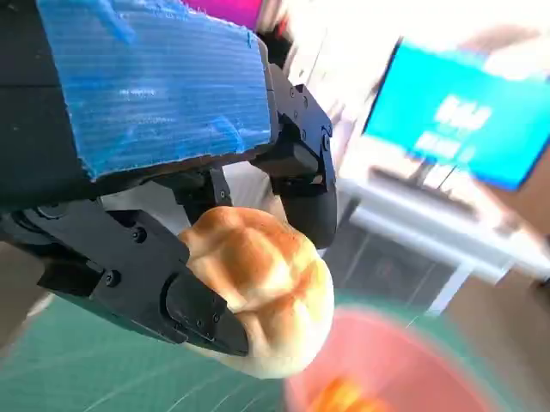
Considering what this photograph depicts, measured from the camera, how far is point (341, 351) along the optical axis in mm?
343

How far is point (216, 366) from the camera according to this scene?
0.339 metres

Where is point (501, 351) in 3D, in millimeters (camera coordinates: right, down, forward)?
(1326, 836, 1944)

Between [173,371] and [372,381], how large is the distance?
0.663ft

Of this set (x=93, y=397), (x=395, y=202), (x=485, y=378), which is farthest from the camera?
(x=395, y=202)

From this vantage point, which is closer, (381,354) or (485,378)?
(381,354)

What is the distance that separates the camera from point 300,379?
302mm

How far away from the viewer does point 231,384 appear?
1.081ft

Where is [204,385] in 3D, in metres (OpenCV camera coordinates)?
(-0.065, 0.169, 0.318)

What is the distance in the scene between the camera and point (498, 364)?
5.953ft

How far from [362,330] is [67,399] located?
271 millimetres

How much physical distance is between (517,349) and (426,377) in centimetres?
226.9

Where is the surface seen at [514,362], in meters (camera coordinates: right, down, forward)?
(1.358, 0.874, 1.885)

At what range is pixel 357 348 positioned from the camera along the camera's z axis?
34.9cm

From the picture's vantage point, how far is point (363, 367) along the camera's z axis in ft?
1.149

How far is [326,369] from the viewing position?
1.081ft

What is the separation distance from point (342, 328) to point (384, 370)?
0.214 feet

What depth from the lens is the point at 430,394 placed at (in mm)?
323

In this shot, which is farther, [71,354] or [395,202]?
[395,202]

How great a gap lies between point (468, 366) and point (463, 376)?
218 millimetres

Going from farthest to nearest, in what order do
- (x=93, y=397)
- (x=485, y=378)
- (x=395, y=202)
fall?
(x=395, y=202), (x=485, y=378), (x=93, y=397)

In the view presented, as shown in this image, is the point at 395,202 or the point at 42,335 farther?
the point at 395,202
